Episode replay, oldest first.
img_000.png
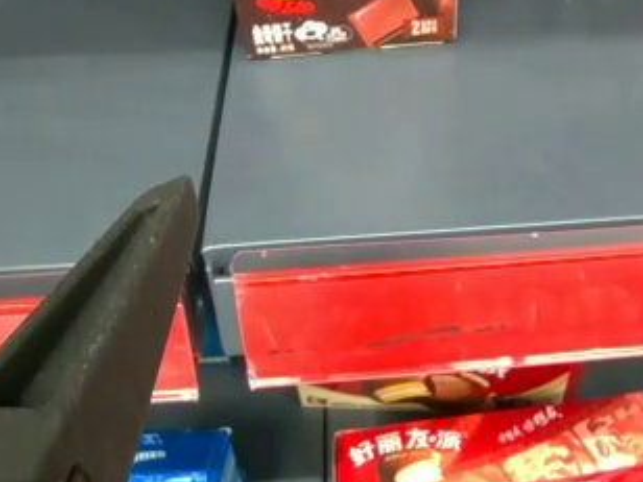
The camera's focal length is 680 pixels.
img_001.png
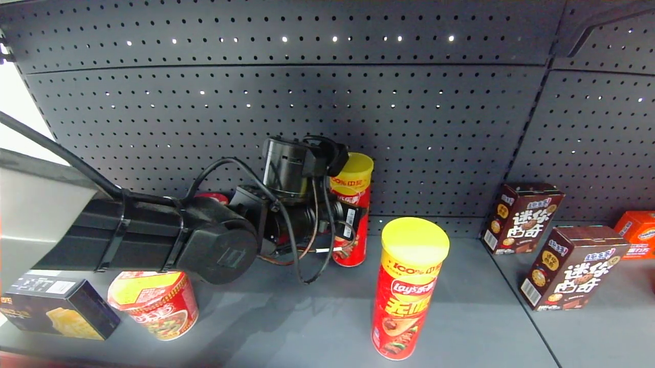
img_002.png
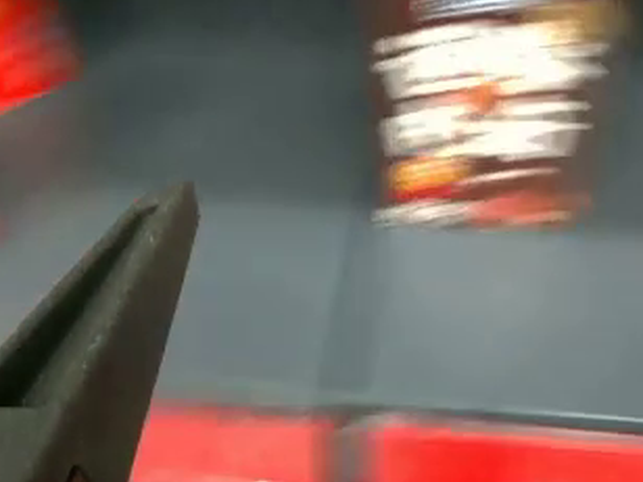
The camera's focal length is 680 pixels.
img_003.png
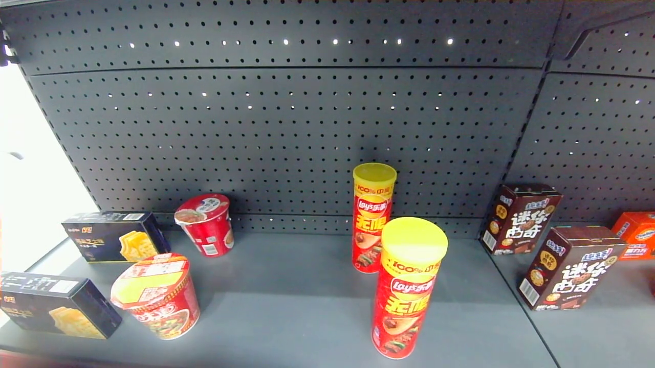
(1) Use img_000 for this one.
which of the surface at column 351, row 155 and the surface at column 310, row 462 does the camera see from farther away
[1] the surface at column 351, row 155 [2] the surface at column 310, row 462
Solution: [2] the surface at column 310, row 462
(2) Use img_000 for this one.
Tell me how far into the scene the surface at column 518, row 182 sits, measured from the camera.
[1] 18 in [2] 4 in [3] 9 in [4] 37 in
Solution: [3] 9 in
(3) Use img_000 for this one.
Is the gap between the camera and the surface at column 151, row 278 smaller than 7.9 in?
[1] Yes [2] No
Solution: [1] Yes
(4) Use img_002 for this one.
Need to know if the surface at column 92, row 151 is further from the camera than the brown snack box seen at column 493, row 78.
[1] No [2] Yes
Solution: [2] Yes
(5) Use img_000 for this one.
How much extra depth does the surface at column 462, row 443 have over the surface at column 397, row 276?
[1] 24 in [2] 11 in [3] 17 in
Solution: [2] 11 in
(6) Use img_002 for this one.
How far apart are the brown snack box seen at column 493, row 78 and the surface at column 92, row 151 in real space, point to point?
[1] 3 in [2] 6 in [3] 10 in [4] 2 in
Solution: [3] 10 in
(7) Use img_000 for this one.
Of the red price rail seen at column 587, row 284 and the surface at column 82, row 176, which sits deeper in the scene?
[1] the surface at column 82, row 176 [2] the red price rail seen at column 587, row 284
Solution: [1] the surface at column 82, row 176
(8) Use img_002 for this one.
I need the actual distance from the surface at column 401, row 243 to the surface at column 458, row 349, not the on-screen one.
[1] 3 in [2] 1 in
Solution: [1] 3 in
